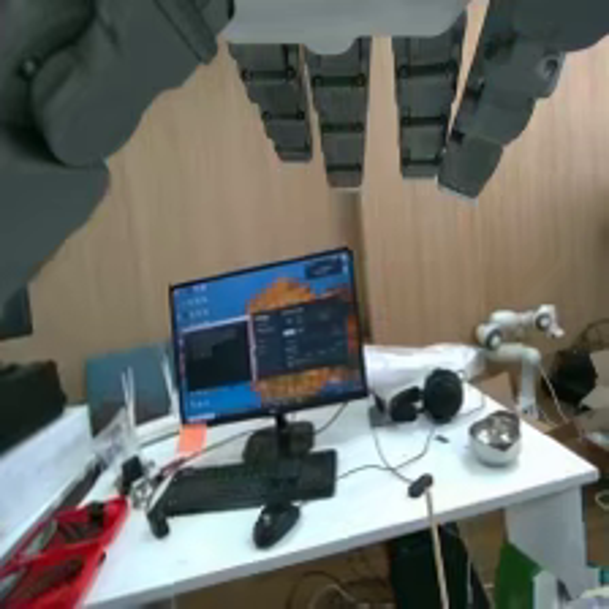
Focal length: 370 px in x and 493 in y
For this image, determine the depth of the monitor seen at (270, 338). 1.08 m
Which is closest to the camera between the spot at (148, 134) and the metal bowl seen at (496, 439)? the metal bowl seen at (496, 439)
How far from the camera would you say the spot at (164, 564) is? 0.73 m
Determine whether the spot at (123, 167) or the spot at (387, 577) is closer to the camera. the spot at (387, 577)
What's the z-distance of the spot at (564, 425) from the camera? 1.89 m
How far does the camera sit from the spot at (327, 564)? 1.79 m
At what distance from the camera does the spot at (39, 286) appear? 2.63 m
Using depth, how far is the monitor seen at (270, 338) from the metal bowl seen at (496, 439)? 0.60 m
